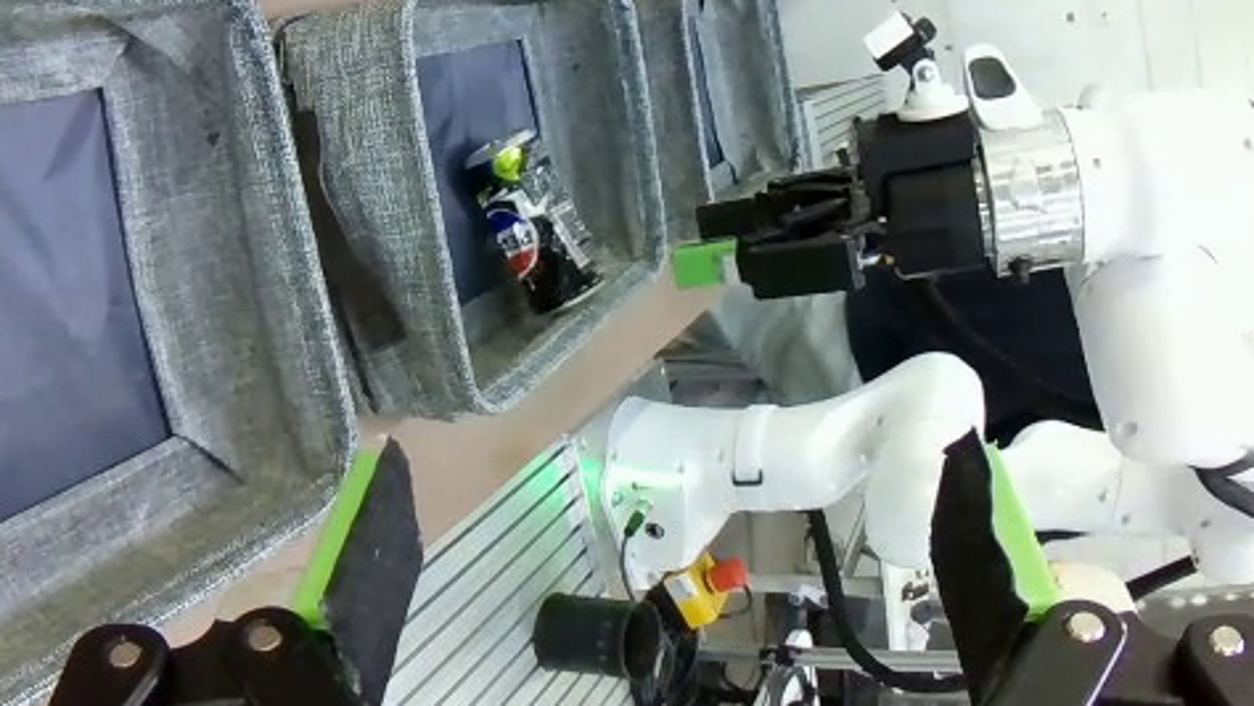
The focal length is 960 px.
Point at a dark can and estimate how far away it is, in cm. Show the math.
Pixel: (541, 234)
Edge pixels: (493, 141), (573, 299)
Span in pixels = √((573 - 493)² + (299 - 141)²) = 177 px
Real span ≈ 11.1 cm
Distance = focal length · real span / span in pixels = 960 · 11.1 / 177 = 60.2 cm
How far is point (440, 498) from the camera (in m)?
0.561
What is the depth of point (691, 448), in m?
0.988
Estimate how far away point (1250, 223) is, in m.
0.454
